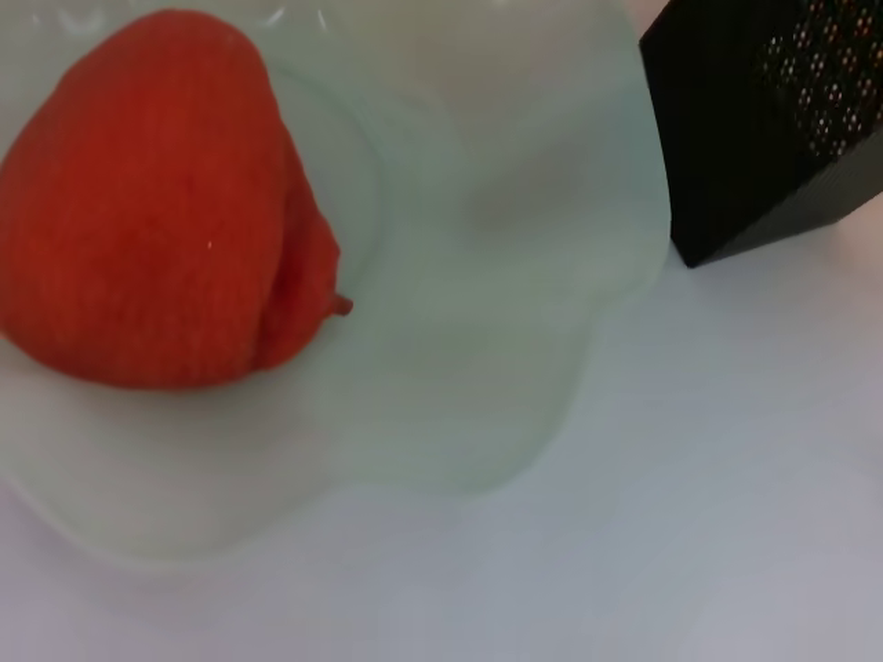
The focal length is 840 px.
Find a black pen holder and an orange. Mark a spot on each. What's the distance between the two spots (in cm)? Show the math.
Black pen holder: at (759, 124), depth ≈ 23.9 cm
Orange: at (152, 207), depth ≈ 16.2 cm
Offset in the image plane ≈ 15.0 cm
Depth offset = 23.9 − 16.2 = 7.7 cm
Total distance = √(offset in the image plane² + depth offset²) = √(15.0² + 7.7²) = 16.9 cm
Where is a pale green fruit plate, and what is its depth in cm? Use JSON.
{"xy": [538, 262], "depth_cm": 22.4}
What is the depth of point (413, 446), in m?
0.193
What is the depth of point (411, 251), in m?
0.248
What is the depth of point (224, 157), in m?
0.168
